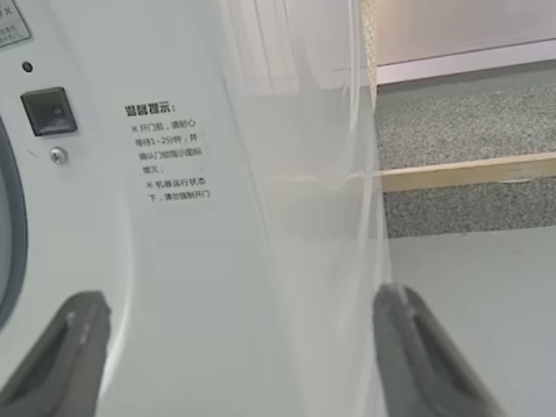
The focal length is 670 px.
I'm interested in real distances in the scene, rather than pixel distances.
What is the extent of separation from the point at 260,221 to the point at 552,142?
2.746 feet

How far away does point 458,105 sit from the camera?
1212 mm

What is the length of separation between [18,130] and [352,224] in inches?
11.30

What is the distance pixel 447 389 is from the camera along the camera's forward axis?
8.3 centimetres

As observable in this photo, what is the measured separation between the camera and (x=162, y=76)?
27.7 centimetres

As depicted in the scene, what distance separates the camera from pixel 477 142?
1071 mm

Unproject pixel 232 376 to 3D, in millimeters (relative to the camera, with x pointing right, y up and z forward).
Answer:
(-25, -91, 359)

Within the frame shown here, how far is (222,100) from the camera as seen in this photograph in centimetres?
27.8

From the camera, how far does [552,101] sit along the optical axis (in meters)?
1.14

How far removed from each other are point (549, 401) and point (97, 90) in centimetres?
65.1

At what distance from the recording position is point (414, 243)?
1079mm

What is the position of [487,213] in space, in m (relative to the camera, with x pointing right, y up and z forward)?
(0.319, -0.007, 1.049)

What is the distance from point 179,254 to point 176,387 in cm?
9.3

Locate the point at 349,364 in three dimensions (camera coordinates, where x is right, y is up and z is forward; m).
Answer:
(0.051, -0.113, 0.489)

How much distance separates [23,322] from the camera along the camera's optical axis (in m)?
0.40

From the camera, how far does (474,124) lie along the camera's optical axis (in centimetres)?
112.7
